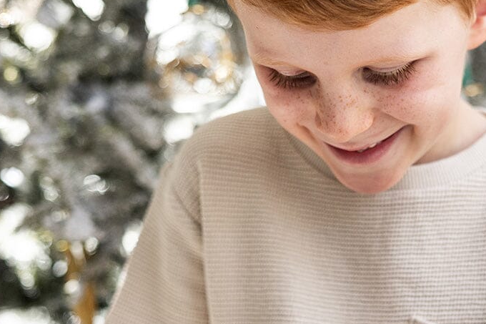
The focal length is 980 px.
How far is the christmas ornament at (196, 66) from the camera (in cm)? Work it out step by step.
Edge pixels: (187, 9), (220, 108)
Physical size ≈ 14.3 cm
Size in the image = √((220 − 187)² + (108 − 9)²) = 104 px
Depth = focal length × physical size ÷ size in the image = 980 × 14.3 ÷ 104 = 134.8 cm
